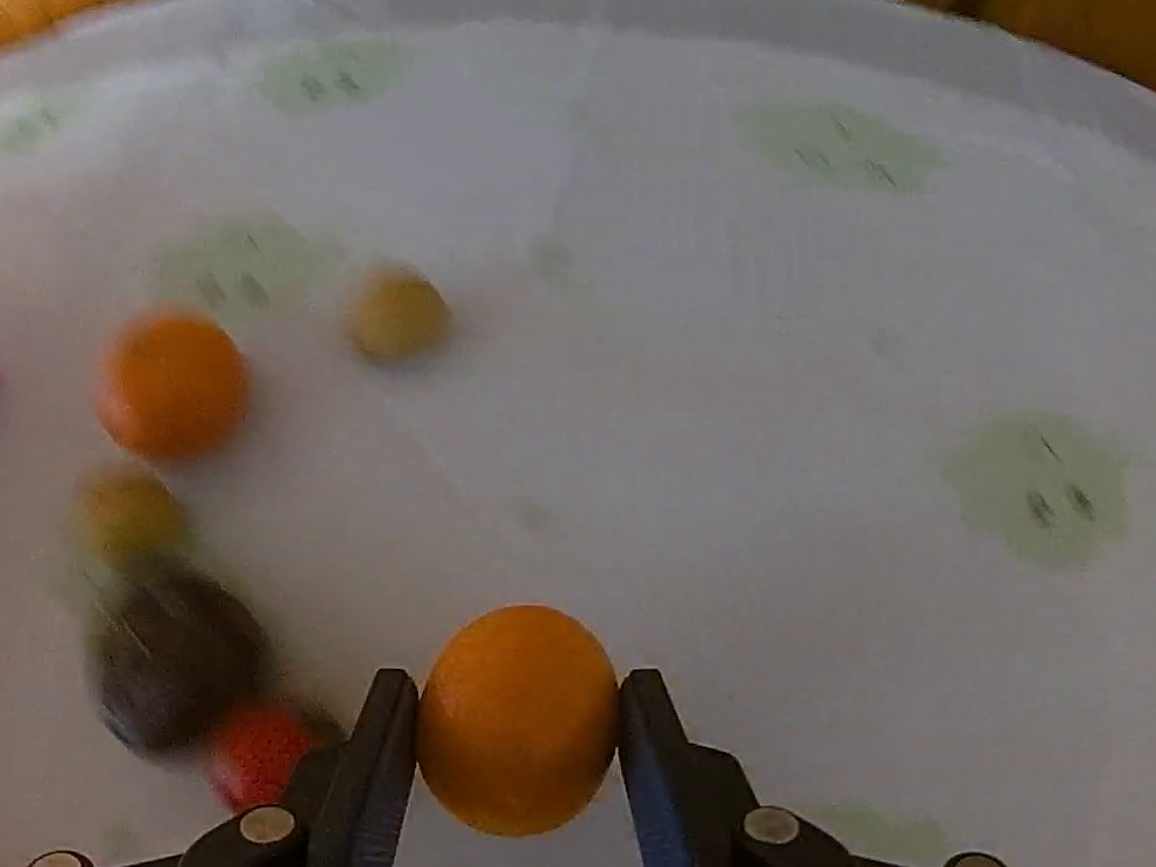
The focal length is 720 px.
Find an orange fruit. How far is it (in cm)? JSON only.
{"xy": [515, 739], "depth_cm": 9.5}
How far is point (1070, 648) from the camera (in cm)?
13.0
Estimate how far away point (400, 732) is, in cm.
10.0
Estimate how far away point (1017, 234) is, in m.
0.169
